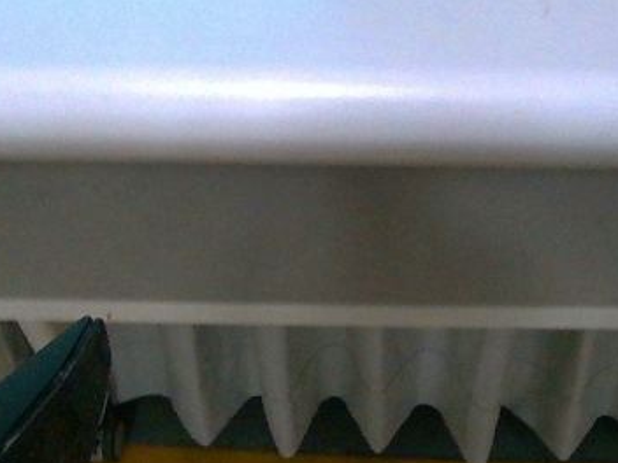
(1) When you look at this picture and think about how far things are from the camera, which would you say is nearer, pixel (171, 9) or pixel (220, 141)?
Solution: Pixel (220, 141).
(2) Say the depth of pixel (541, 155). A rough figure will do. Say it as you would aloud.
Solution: Twenty-two centimetres.
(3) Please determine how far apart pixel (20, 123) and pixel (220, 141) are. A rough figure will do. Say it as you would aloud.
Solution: Six centimetres.
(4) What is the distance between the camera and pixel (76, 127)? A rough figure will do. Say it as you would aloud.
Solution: Twenty-one centimetres.
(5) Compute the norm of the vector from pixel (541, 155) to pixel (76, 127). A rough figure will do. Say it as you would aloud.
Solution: Fifteen centimetres.
